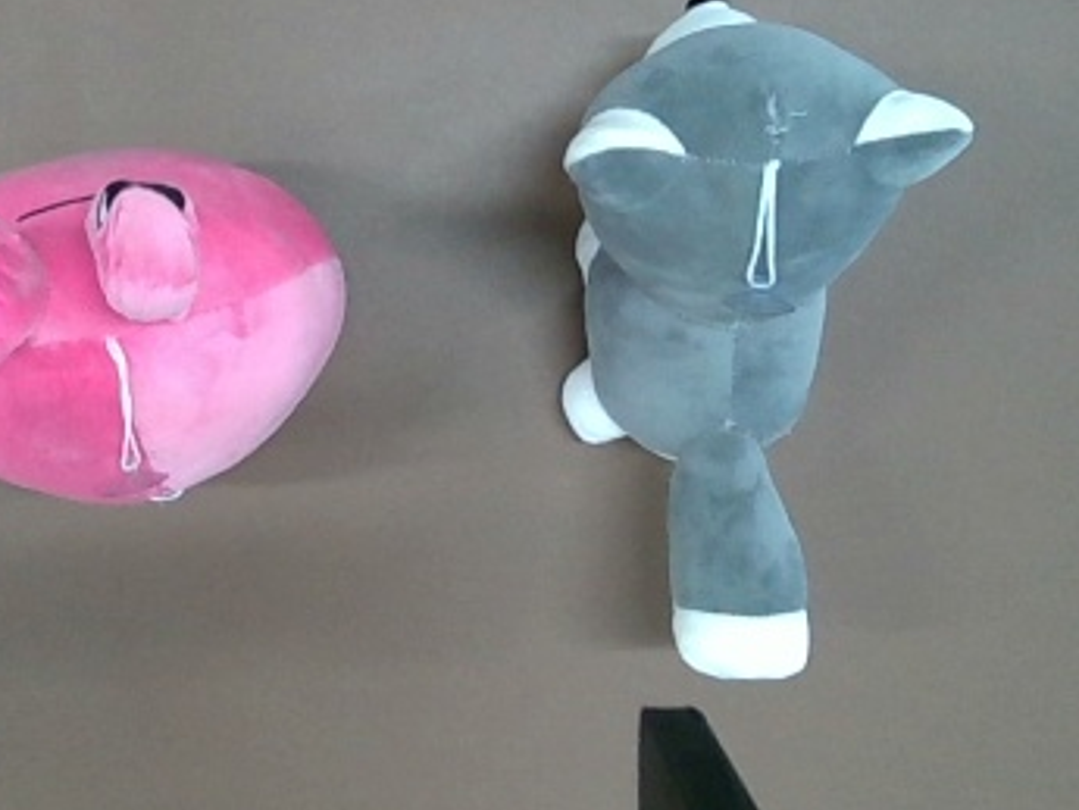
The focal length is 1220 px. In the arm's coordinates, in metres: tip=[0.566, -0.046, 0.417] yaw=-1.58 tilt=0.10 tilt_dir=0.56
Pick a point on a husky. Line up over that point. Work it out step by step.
Husky: at (733, 289)
Where the gripper would land: (383, 390)
Error right in the picture ≈ 0.134 m
Error up in the picture ≈ 0.051 m
Picture right, in the arm's axes = (cos(yaw), sin(yaw)) = (cos(-1.58), sin(-1.58)) = (-0.009, -1.000)
Picture up, in the arm's axes = (-sin(yaw), cos(yaw)) = (1.000, -0.009)
Move = error right · picture right + error up · picture up = 0.134 · (-0.009, -1.000) + 0.051 · (1.000, -0.009) = (0.050, -0.134) m
Goal = tip + move = (0.566, -0.046) + (0.050, -0.134) = (0.616, -0.180) m
Length of the move = √(0.050² + (-0.134)²) = 0.143 m
Lined up already (within 0.02 m)? 0.143 ≥ 0.02, so no
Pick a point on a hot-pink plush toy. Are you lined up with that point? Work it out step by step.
Hot-pink plush toy: at (123, 326)
Where the gripper would land: (383, 390)
Error right in the picture ≈ -0.087 m
Error up in the picture ≈ 0.040 m
Picture right, in the arm's axes = (cos(yaw), sin(yaw)) = (cos(-1.58), sin(-1.58)) = (-0.009, -1.000)
Picture up, in the arm's axes = (-sin(yaw), cos(yaw)) = (1.000, -0.009)
Move = error right · picture right + error up · picture up = -0.087 · (-0.009, -1.000) + 0.040 · (1.000, -0.009) = (0.041, 0.087) m
Goal = tip + move = (0.566, -0.046) + (0.041, 0.087) = (0.607, 0.041) m
Length of the move = √(0.041² + 0.087²) = 0.096 m
Lined up (within 0.02 m)? 0.096 ≥ 0.02, so no
